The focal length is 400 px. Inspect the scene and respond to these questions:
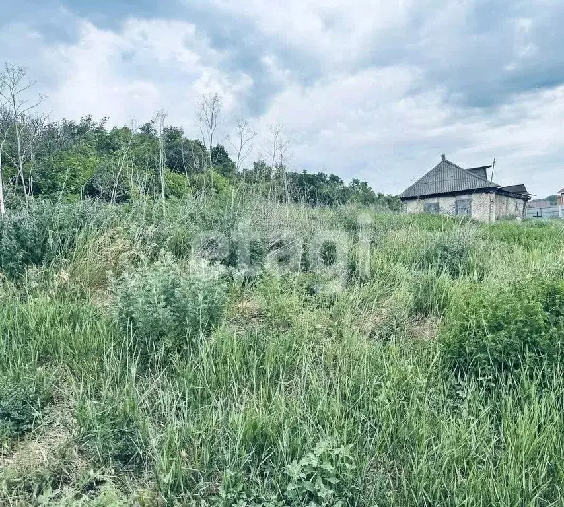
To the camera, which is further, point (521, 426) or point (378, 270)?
point (378, 270)

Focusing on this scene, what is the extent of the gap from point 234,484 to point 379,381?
1150mm

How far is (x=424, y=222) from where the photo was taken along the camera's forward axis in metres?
10.6

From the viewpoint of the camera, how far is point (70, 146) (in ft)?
67.6

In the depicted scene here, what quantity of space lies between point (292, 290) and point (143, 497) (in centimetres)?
248

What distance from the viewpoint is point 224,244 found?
5.13m

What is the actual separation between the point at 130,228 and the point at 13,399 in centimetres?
307

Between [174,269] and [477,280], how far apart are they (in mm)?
3723

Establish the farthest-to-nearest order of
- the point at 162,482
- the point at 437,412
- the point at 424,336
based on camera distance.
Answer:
the point at 424,336, the point at 437,412, the point at 162,482

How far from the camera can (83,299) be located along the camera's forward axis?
4.03 m

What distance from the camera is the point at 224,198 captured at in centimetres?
723

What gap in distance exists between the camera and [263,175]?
812 cm

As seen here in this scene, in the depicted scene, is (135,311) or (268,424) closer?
(268,424)

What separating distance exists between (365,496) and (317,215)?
6.12 m

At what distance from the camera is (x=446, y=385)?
110 inches

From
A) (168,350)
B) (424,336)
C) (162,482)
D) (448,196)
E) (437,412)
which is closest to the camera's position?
(162,482)

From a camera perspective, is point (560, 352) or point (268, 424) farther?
point (560, 352)

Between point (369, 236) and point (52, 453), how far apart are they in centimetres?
547

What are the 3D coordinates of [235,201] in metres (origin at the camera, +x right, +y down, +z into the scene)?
(-0.80, -0.90, 6.91)

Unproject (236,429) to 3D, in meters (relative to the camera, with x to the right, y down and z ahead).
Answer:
(-0.26, 0.99, 2.28)

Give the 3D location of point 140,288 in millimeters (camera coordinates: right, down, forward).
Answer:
(-1221, 305, 3484)

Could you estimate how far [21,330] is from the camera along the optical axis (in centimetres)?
322

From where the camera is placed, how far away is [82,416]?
7.97 feet
